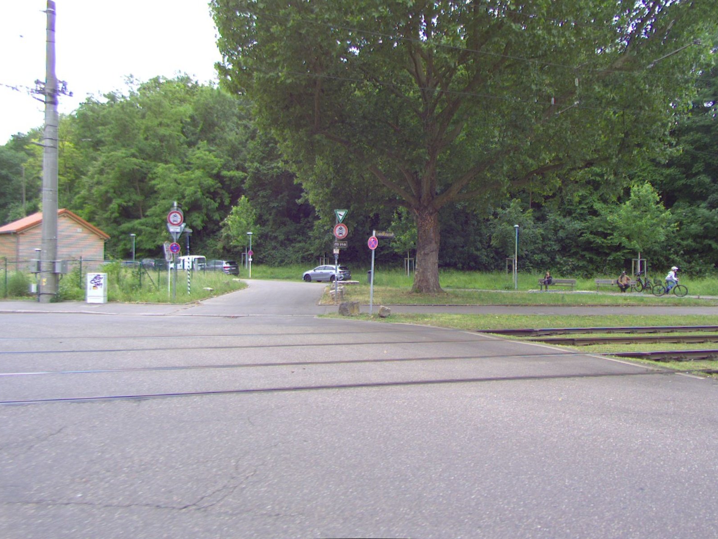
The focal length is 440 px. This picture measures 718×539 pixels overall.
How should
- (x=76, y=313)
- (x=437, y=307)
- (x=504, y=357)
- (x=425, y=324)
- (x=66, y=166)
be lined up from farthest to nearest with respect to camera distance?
(x=66, y=166), (x=437, y=307), (x=76, y=313), (x=425, y=324), (x=504, y=357)

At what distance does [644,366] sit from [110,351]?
8596 mm

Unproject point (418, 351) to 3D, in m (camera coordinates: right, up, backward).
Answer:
(1.05, -1.37, -7.72)

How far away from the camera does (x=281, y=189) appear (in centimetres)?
5542

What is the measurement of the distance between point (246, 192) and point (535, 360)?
1741 inches

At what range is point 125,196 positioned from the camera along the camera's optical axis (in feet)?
183

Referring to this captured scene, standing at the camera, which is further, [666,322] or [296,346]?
[666,322]

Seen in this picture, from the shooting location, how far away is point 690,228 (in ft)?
110

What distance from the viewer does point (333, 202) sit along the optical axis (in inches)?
967

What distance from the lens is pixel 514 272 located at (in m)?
32.2

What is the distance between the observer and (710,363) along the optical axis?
25.4 feet

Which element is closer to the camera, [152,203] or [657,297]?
[657,297]

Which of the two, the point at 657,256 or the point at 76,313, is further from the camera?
the point at 657,256

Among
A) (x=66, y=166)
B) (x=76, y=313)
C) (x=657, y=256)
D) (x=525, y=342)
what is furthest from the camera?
(x=66, y=166)

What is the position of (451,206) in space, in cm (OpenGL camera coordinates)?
(864, 560, -4092)

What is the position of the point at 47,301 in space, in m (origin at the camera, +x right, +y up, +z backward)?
(-11.00, -1.07, -15.80)

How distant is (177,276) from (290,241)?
78.7ft

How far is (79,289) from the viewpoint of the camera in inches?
702

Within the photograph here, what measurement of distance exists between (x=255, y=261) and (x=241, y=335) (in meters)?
39.3

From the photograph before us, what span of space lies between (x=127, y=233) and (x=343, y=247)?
27.5 meters

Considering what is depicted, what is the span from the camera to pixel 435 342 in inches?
339

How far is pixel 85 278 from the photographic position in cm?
1974

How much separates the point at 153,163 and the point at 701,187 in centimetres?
5632
